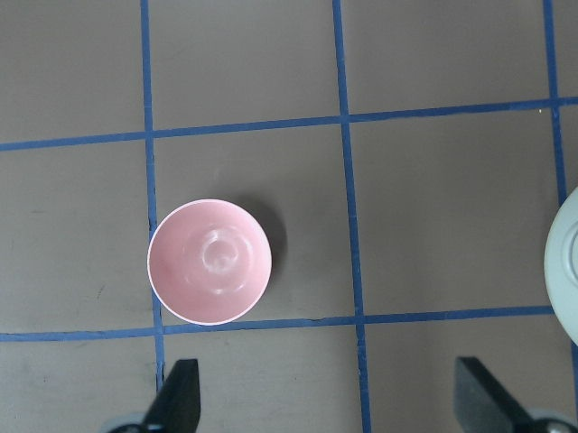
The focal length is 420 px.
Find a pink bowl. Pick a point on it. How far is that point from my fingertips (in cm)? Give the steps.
Where the fingertips would meet: at (323, 367), depth ≈ 16.0 cm
Pink bowl: at (209, 252), depth ≈ 49.6 cm
Ahead = object depth − fingertip depth = 49.6 − 16.0 = 33.6 cm
Right of the fingertips ≈ -11.0 cm
Down from the fingertips ≈ -1.5 cm
Straight-line distance = √(ahead² + right² + down²) = √(33.6² + (-11.0)² + (-1.5)²) = 35.4 cm
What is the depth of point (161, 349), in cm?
50.2
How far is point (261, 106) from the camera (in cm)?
50.7
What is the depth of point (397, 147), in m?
0.49
